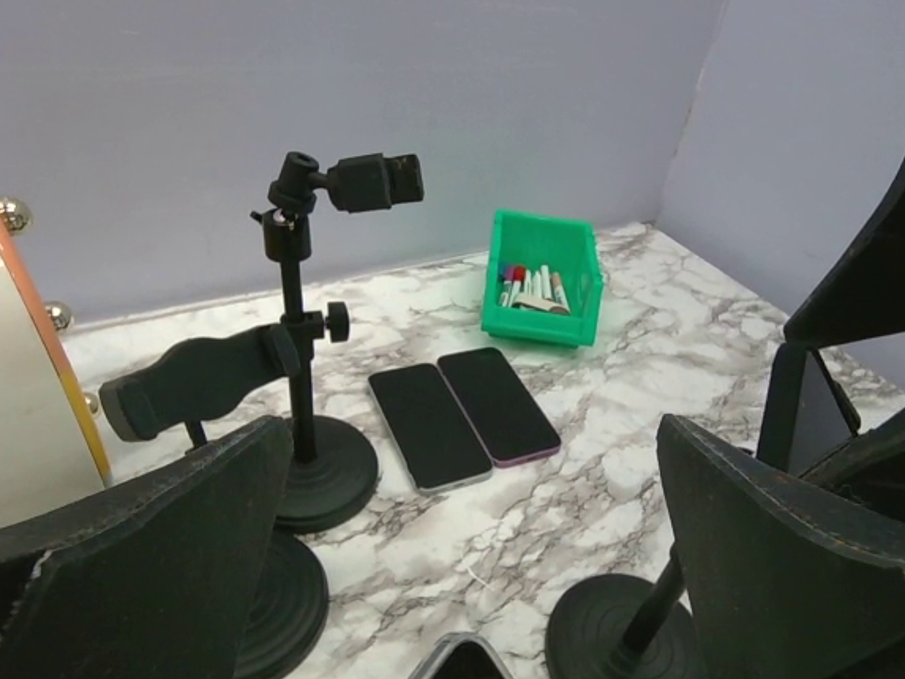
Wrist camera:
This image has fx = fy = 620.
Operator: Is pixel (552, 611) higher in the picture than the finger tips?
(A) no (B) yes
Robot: (A) no
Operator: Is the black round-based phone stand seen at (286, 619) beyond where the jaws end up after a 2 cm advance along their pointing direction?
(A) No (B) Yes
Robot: (B) Yes
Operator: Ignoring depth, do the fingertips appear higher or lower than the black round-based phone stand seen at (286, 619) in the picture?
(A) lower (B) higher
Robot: (B) higher
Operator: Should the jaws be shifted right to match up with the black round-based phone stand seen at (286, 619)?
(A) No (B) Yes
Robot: (A) No
